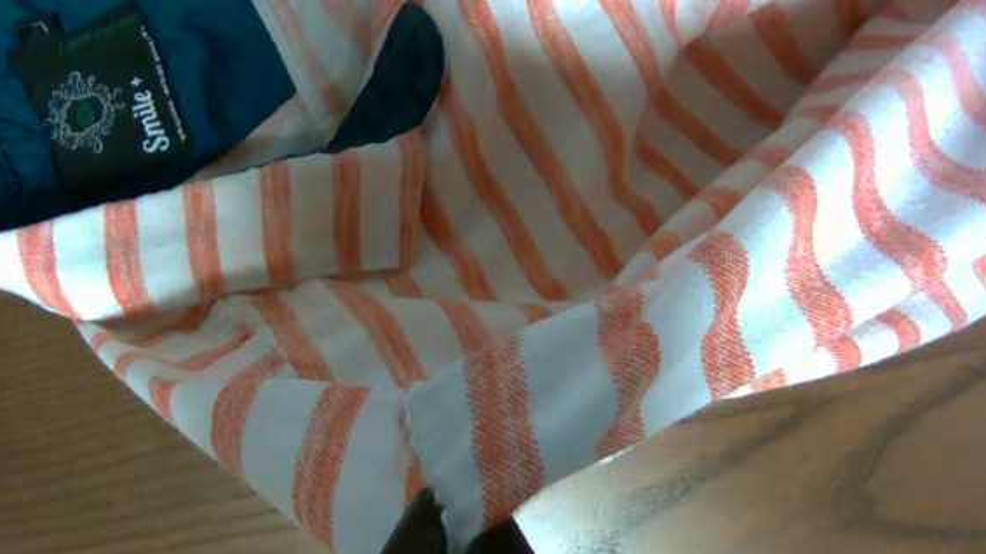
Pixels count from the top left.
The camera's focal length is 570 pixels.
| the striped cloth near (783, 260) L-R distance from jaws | 92 mm right |
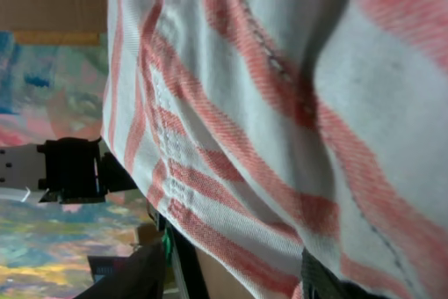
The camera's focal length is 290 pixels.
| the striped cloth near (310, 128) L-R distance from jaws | 19 mm right |
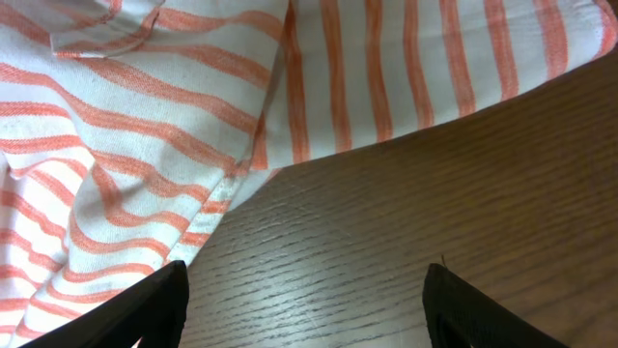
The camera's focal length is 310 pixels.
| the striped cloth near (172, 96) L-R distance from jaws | 61 mm left |
